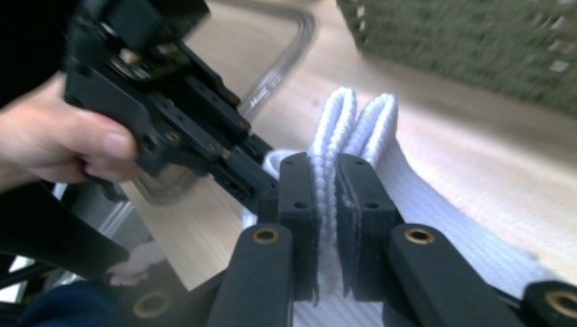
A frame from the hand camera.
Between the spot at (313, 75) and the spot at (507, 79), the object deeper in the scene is the spot at (313, 75).
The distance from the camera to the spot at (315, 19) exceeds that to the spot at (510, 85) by 11.5 centimeters.
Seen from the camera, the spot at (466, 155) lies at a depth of 17.1 centimeters.
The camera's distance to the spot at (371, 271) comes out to 7.8 centimeters.
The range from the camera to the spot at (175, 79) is 19.0 centimeters.
